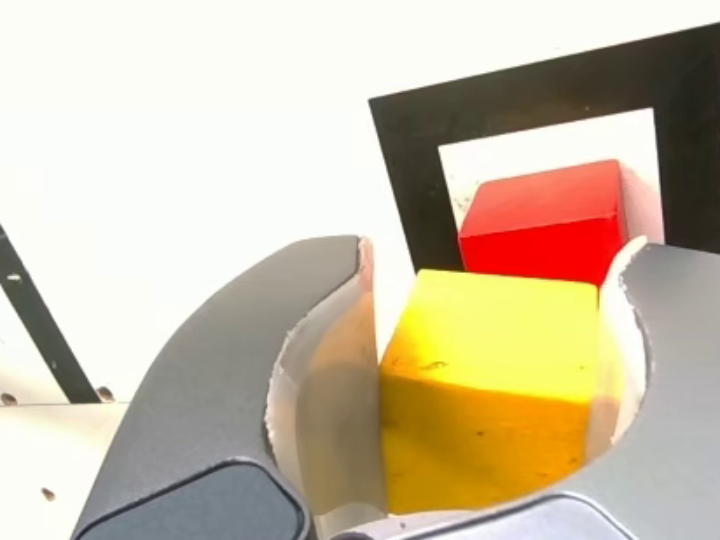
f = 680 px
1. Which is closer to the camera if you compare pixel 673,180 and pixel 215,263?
pixel 673,180
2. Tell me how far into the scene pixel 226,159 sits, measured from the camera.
236 mm
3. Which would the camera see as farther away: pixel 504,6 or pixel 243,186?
pixel 243,186
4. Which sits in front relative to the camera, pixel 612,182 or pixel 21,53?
pixel 612,182
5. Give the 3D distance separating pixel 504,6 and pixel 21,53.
166 mm
